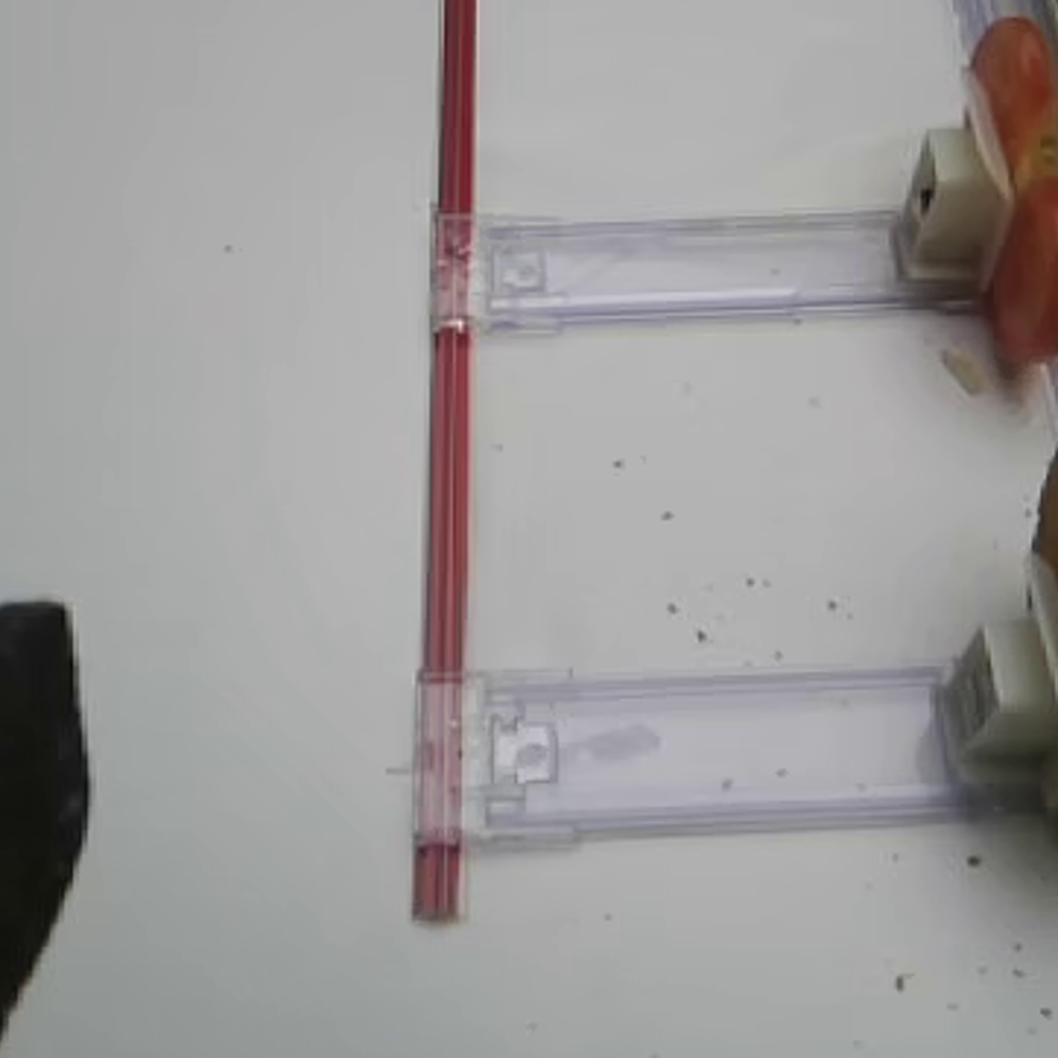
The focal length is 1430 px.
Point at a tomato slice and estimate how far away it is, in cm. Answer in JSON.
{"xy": [1036, 284], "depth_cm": 34.6}
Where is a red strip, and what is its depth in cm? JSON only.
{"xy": [445, 594], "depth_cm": 35.4}
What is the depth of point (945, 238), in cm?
38.0
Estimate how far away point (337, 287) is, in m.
0.407
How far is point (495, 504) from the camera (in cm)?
36.8
